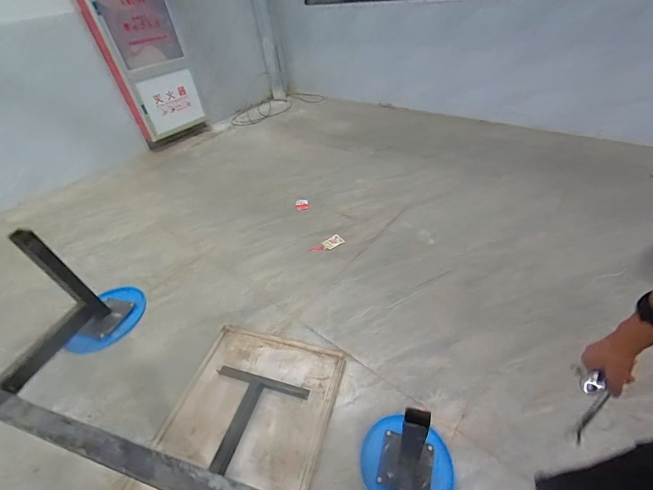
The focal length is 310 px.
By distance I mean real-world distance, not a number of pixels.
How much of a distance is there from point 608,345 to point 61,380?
1.846 meters

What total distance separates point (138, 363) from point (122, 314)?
317 millimetres

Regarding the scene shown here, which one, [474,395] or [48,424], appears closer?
[48,424]

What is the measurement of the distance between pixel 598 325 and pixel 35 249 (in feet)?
7.014

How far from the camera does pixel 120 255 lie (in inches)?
79.46

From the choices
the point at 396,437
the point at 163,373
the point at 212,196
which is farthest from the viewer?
the point at 212,196

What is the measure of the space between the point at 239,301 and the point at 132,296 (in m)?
0.520

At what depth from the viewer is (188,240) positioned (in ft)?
6.764

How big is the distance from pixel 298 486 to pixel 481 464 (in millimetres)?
599

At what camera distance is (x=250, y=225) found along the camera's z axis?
2079mm

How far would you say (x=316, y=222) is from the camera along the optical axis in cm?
205.1

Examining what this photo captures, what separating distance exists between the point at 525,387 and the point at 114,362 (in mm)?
1718

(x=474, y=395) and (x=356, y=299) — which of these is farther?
(x=356, y=299)

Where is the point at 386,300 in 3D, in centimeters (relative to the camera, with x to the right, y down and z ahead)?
(29.9, 27.5, 155.0)

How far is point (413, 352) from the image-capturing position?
1345mm

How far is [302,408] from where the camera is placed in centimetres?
117.2

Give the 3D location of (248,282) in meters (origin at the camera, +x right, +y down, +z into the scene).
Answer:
(-0.434, 0.207, 1.730)

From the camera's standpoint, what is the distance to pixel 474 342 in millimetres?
1364

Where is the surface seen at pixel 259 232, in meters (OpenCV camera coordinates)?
(-0.431, -0.077, 2.010)

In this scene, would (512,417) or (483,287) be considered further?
(483,287)

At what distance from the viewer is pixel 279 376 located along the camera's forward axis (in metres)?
1.276

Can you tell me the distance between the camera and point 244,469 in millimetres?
1027

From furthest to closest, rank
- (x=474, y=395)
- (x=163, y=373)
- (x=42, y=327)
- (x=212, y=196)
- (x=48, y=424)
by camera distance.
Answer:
(x=212, y=196) → (x=42, y=327) → (x=163, y=373) → (x=474, y=395) → (x=48, y=424)
